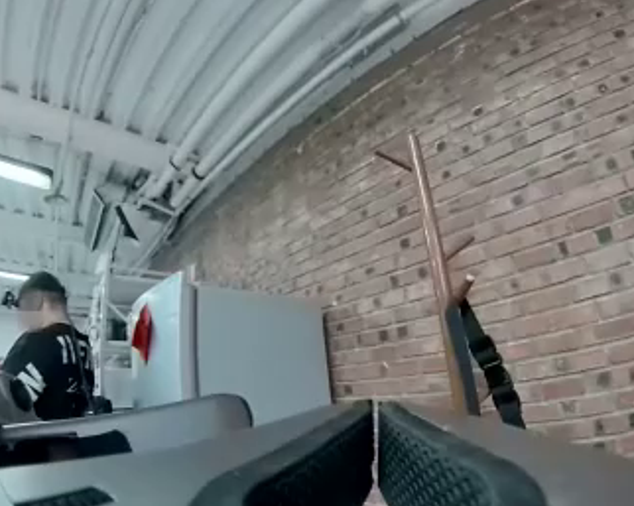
Between the strap at <487, 369> and the pole at <436, 256>, the distance is 221 millimetres.
Looking at the strap at <487, 369> and point <467, 79>, the one further back is point <467, 79>.
In the real scene, point <278, 6> and point <593, 182> are separated by 1575 millimetres, point to point.
The distance between the lens and the pole at <436, 256> is 525 millimetres.
Looking through the camera, point <465, 292> is about 439 millimetres away.
The camera is separated from point <593, 182> by 560 millimetres.
